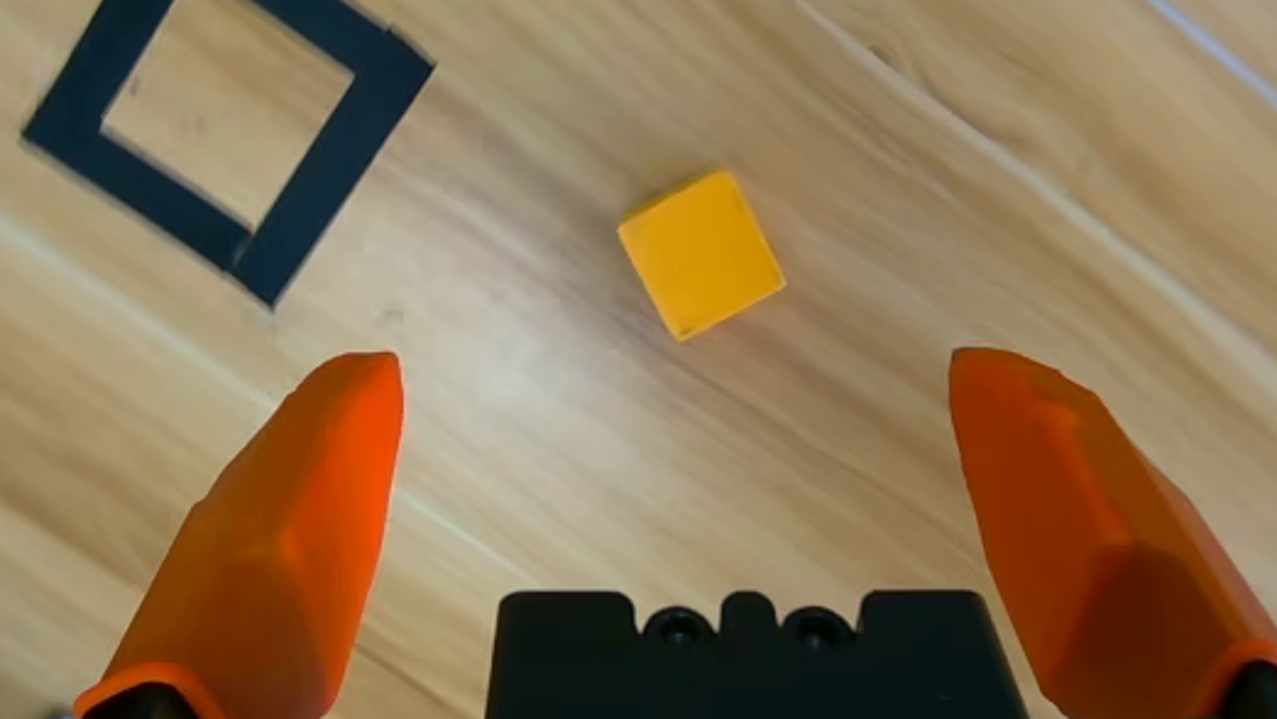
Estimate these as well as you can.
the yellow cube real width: 1.5 inches
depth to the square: 12.7 inches
